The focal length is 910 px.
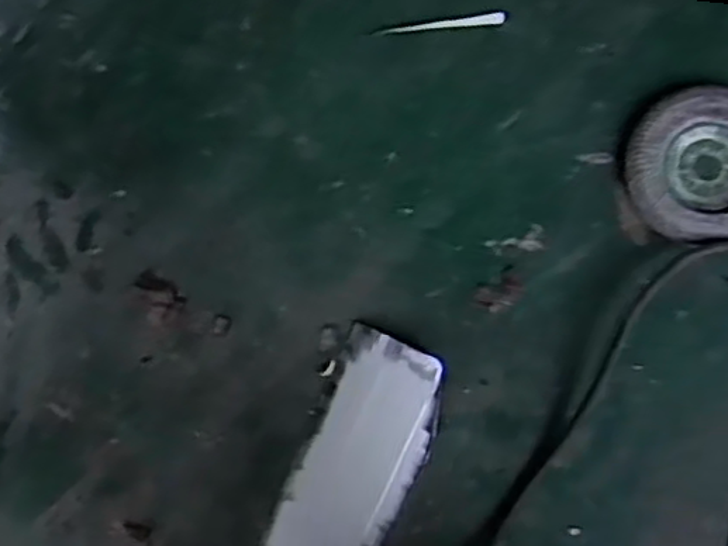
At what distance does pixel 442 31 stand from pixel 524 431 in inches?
9.95

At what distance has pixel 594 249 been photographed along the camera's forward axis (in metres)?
0.55

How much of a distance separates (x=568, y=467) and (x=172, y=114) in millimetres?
335

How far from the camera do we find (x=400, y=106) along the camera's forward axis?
57.5 cm

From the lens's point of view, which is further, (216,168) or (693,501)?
(216,168)

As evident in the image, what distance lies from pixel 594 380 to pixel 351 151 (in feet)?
0.68

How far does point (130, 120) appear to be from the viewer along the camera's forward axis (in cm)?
60.2

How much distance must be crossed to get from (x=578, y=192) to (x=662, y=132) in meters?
0.06

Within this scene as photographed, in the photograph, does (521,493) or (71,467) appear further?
(71,467)

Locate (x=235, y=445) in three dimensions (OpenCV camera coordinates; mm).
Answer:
(-80, 108, 571)

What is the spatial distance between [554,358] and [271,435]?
0.593 ft

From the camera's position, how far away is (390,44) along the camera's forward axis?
578 mm

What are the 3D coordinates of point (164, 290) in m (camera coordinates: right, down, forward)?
(-0.128, 0.011, 0.586)

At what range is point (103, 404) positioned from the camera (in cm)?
58.8

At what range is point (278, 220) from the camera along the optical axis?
580 millimetres

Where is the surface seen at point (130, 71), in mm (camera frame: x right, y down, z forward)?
(-155, -134, 605)

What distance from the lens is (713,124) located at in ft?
1.74

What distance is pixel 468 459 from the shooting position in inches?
21.28

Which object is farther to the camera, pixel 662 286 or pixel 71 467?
pixel 71 467

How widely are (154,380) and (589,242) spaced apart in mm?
287

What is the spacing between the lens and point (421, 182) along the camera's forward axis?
565 millimetres
